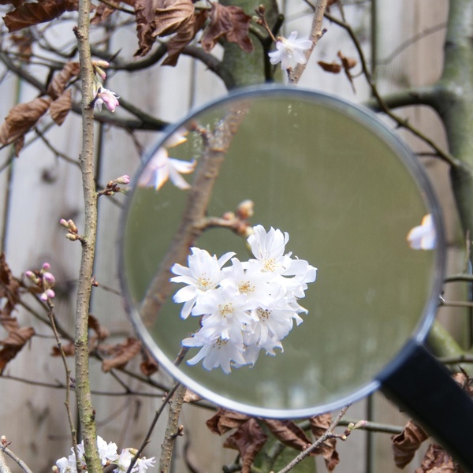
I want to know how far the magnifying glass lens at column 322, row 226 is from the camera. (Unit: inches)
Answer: 12.5in
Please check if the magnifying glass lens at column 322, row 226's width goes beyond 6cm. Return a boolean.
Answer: True
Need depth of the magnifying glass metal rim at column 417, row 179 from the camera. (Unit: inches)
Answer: 10.7in
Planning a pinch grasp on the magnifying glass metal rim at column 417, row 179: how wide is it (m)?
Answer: 0.097m
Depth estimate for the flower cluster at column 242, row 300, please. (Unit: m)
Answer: 0.292m
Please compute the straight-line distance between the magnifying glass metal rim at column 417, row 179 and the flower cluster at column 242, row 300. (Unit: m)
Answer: 0.065m
